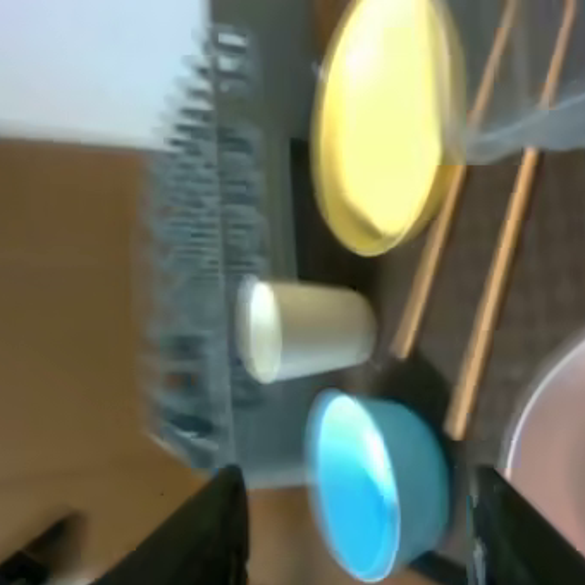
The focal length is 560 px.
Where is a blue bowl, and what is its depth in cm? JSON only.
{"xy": [374, 539], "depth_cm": 39.3}
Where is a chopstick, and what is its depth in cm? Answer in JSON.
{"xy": [477, 355], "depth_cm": 31.8}
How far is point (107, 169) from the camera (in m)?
1.048
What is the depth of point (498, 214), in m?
0.301
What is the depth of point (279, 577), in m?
0.640
